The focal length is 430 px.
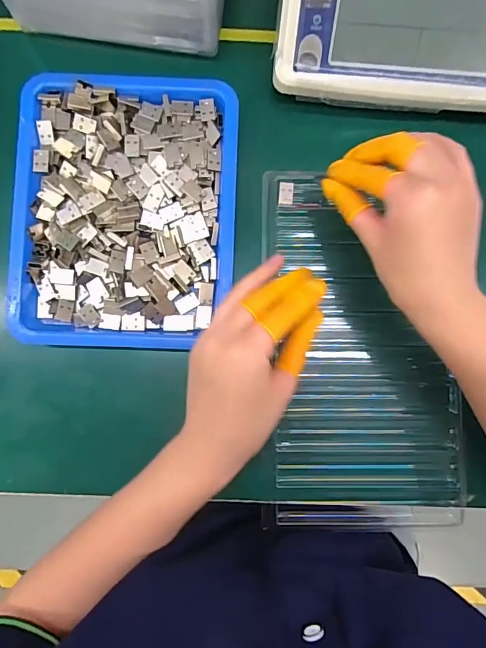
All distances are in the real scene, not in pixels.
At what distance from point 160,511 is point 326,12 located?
1.226 ft

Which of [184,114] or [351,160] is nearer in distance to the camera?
[351,160]

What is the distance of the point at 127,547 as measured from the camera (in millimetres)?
281

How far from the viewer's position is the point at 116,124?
346 mm

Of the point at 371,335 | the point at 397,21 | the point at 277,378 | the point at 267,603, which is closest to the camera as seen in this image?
the point at 267,603

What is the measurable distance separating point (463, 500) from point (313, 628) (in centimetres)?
19.9

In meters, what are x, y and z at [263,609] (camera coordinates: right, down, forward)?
(0.011, 0.155, 0.231)

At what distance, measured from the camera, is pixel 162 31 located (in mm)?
348

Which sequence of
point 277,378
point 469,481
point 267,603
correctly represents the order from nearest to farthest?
point 267,603 → point 277,378 → point 469,481

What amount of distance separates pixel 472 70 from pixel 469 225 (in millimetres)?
151

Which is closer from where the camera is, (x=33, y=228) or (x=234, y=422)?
(x=234, y=422)

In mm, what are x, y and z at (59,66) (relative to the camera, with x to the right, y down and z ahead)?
(-171, -240, 396)

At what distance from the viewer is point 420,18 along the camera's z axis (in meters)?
0.319

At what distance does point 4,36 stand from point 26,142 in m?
0.110

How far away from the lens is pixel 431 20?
0.319 meters

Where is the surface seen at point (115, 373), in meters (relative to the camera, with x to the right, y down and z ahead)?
(-0.108, 0.042, 0.358)

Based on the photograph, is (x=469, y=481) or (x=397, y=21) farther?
(x=469, y=481)

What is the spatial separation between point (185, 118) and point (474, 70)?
23.0 cm

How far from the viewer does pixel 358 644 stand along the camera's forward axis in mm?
207

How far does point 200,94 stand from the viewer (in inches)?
13.66

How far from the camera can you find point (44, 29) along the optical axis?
35.5 cm

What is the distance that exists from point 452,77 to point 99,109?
282 mm

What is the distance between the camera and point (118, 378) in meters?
0.358
